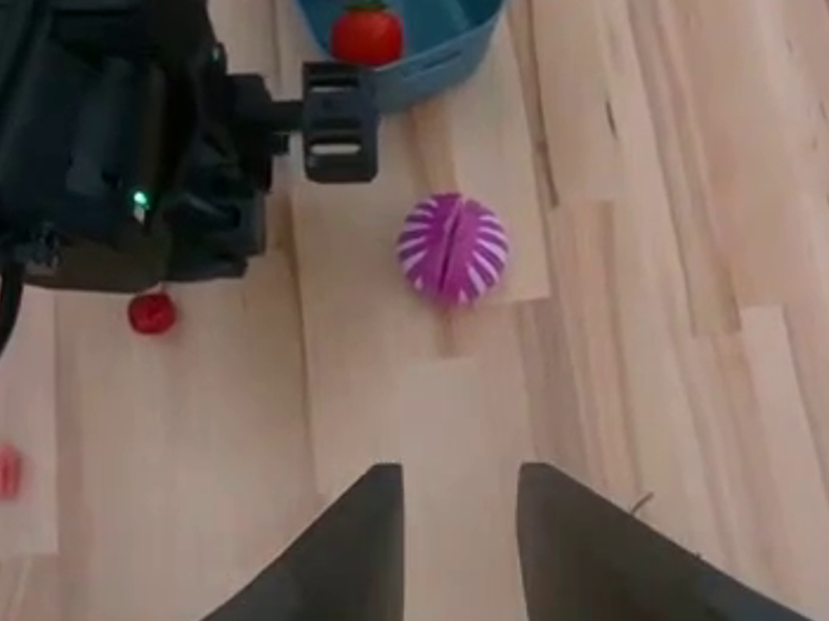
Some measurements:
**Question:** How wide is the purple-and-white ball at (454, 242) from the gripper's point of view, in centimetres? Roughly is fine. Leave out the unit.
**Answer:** 6

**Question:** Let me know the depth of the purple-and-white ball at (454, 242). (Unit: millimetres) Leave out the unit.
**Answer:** 383

